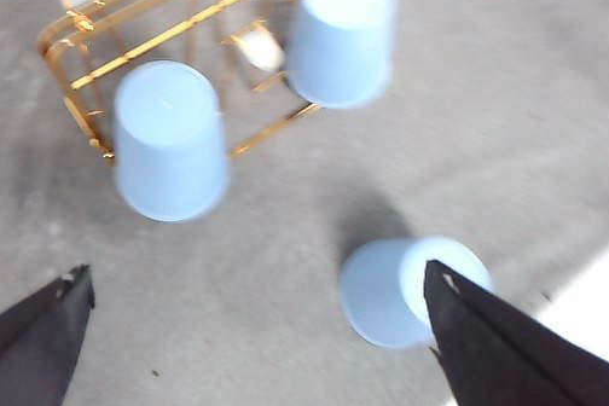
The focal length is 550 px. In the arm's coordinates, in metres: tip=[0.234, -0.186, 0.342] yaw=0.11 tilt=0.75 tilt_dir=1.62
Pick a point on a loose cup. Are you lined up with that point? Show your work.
Loose cup: pixel (401, 290)
Going straight down, the gripper lands at: (237, 347)
Offset right in the picture ≈ 0.089 m
Offset up in the picture ≈ 0.024 m
Picture right, in the arm's axes = (cos(yaw), sin(yaw)) = (cos(0.11), sin(0.11)) = (0.994, 0.110)
Picture up, in the arm's axes = (-sin(yaw), cos(yaw)) = (-0.110, 0.994)
Move = offset right · picture right + offset up · picture up = 0.089 · (0.994, 0.110) + 0.024 · (-0.110, 0.994) = (0.086, 0.034) m
New position = tip + move = (0.234, -0.186) + (0.086, 0.034) = (0.320, -0.152) m
Length of the move = √(0.086² + 0.034²) = 0.092 m
Lined up (within 0.02 m)? 0.092 ≥ 0.02, so no
